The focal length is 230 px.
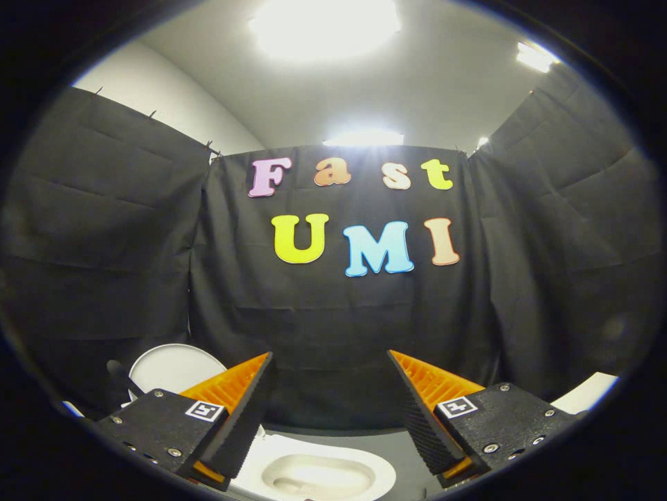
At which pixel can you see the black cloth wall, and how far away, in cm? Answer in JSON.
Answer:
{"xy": [335, 327], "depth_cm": 108.5}

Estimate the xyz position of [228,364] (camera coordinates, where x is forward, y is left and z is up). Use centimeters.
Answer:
(98.5, 57.0, -69.2)

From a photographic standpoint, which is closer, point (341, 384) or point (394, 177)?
point (341, 384)

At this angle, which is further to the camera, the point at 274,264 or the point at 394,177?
the point at 394,177

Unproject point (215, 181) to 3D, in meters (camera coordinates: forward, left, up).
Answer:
(1.270, 0.756, 0.513)

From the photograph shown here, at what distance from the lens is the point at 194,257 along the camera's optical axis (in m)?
1.117

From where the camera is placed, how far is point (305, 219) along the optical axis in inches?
50.09

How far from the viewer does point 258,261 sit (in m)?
1.161

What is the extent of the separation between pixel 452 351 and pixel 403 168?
4.323ft

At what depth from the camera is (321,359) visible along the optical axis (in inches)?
40.71

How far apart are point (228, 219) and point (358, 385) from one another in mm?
1277

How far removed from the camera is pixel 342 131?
107.72 inches

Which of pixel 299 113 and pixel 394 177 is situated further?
pixel 299 113

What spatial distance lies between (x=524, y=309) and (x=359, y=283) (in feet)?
2.796

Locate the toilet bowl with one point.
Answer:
[313, 473]

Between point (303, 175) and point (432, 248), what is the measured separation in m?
0.934

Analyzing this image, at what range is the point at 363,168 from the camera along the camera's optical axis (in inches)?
54.97

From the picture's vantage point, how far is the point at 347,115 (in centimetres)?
243.1

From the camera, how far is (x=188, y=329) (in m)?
1.000
